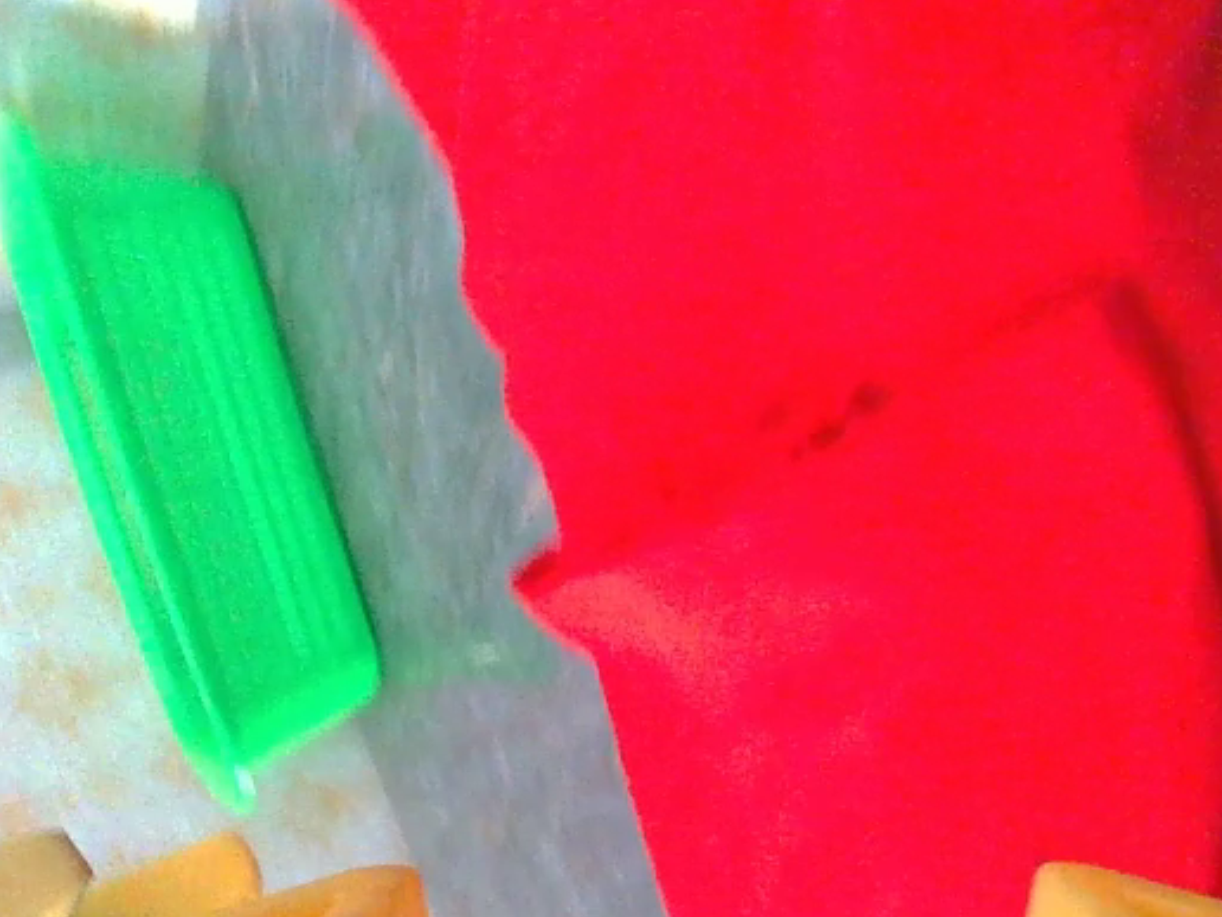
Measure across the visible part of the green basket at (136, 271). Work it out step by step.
True size ≈ 30.7 cm
Edges: (101, 164), (286, 747)
Size in pixels = √((286 − 101)² + (747 − 164)²) = 612 px
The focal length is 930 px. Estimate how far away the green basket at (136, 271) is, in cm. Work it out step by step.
Depth = focal length × true size ÷ size in pixels = 930 × 30.7 ÷ 612 = 46.7 cm
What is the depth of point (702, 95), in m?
0.192
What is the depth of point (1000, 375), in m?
0.152
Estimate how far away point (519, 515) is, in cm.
35.2
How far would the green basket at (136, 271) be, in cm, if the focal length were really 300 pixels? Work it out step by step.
Depth = focal length × true size ÷ size in pixels = 300 × 30.7 ÷ 612 = 15.0 cm
